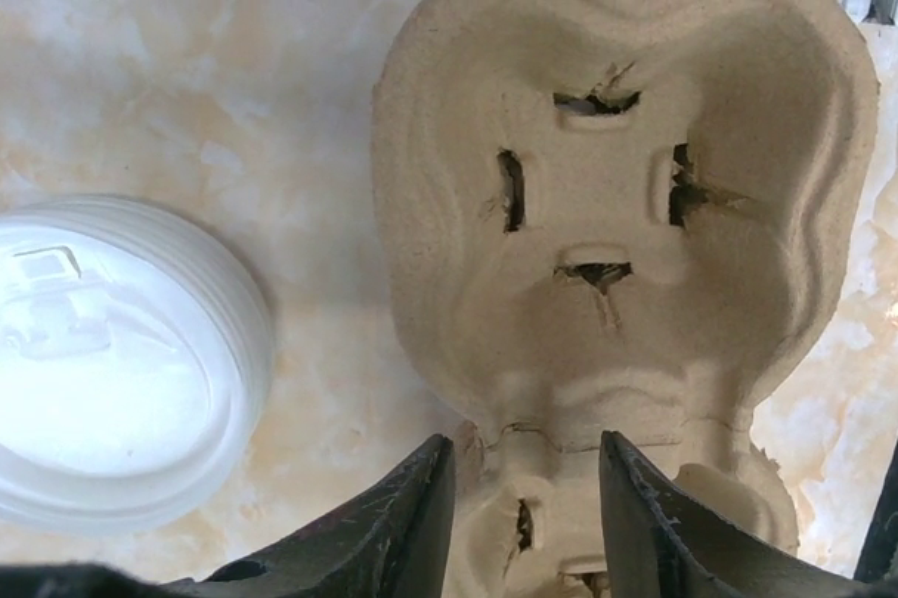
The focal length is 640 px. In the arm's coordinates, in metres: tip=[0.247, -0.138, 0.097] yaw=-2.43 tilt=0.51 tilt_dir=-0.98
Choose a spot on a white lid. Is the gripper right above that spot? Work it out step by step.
White lid: at (98, 341)
Spot straight below the gripper: (524, 422)
Offset right in the image ≈ -0.115 m
Offset up in the image ≈ 0.013 m
Image right, in the arm's axes = (cos(yaw), sin(yaw)) = (cos(-2.43), sin(-2.43)) = (-0.757, -0.653)
Image up, in the arm's axes = (-sin(yaw), cos(yaw)) = (0.653, -0.757)
Move = offset right × image right + offset up × image up = -0.115 × (-0.757, -0.653) + 0.013 × (0.653, -0.757) = (0.096, 0.065) m
Goal = tip + move = (0.247, -0.138) + (0.096, 0.065) = (0.343, -0.073) m
Length of the move = √(0.096² + 0.065²) = 0.116 m
Lined up (within 0.02 m)? 0.116 ≥ 0.02, so no
